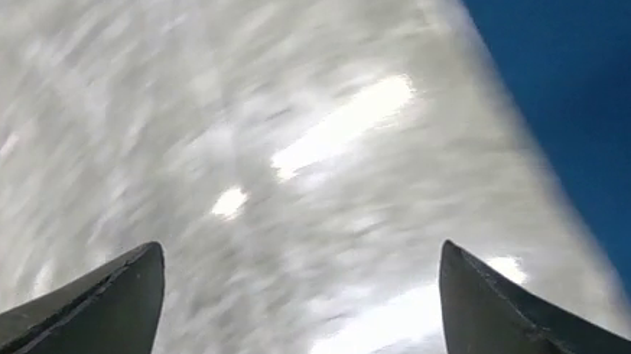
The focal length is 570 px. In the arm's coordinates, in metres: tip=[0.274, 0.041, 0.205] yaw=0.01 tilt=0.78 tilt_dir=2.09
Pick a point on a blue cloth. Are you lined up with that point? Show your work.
Blue cloth: pixel (625, 61)
Going straight down, the gripper lands at: (463, 153)
Gap right in the image: about 0.076 m
Gap up in the image: about 0.051 m
Image right, in the arm's axes = (cos(yaw), sin(yaw)) = (cos(0.01), sin(0.01)) = (1.000, 0.010)
Image up, in the arm's axes = (-sin(yaw), cos(yaw)) = (-0.010, 1.000)
Move = gap right * image right + gap up * image up = 0.076 * (1.000, 0.010) + 0.051 * (-0.010, 1.000) = (0.075, 0.052) m
Target = tip + move = (0.274, 0.041) + (0.075, 0.052) = (0.349, 0.093) m
Distance to move = sqrt(0.075^2 + 0.052^2) = 0.091 m
Lined up (within 0.02 m)? 0.091 >= 0.02, so no
